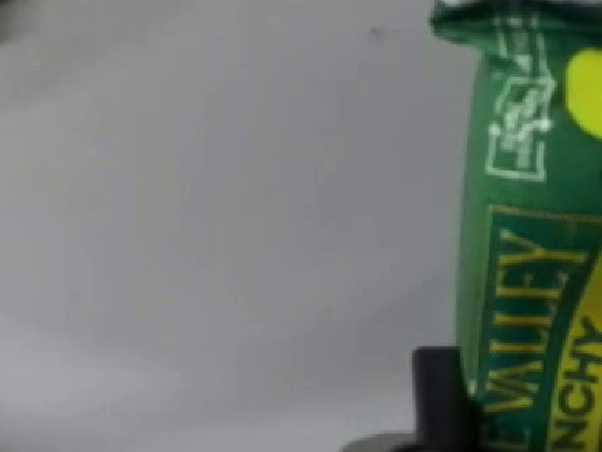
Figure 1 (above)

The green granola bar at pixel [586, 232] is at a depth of 13.0 cm.
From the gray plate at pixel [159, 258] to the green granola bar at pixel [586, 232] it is 14.0 cm.
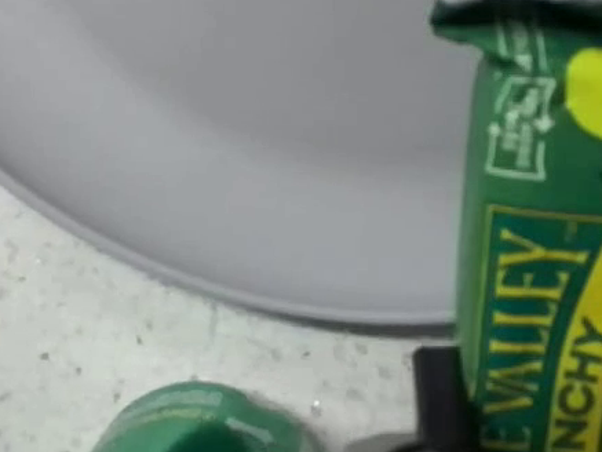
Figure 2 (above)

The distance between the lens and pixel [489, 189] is 13.3 cm.
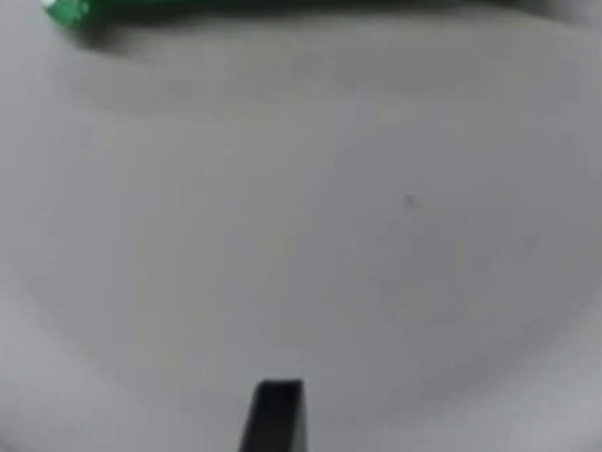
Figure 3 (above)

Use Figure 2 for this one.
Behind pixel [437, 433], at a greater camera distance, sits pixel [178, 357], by 11.1 cm.
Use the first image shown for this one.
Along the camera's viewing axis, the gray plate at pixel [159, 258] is 24.9 cm out.
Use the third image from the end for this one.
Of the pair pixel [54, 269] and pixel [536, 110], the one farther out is pixel [54, 269].
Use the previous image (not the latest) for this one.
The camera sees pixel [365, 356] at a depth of 23.8 cm.
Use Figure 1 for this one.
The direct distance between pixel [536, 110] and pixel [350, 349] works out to 13.2 cm.
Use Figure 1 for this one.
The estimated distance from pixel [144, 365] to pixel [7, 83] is 7.4 cm.
